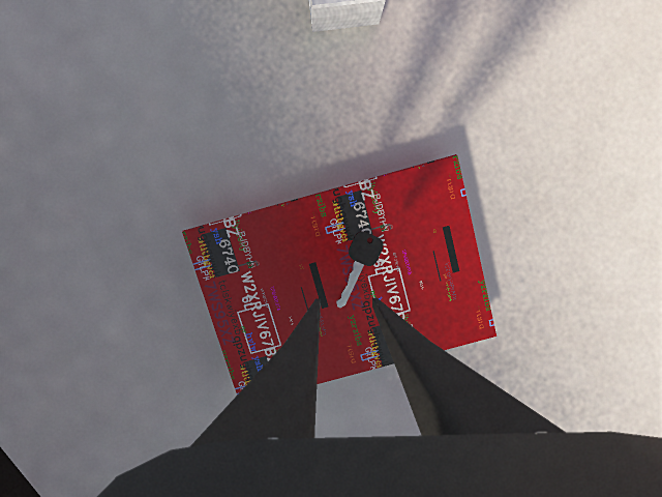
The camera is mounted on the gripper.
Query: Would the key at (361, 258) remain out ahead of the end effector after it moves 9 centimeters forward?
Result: no
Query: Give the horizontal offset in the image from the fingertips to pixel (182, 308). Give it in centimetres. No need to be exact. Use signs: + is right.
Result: -12
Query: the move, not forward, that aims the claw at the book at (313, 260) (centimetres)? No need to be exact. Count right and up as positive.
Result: (-2, +1)
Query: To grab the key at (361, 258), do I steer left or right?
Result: right
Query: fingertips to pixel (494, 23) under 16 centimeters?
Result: no
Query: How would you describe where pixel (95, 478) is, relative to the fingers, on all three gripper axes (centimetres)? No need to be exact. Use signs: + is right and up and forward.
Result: (-20, -17, +7)
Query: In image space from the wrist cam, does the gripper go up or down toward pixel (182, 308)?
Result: down
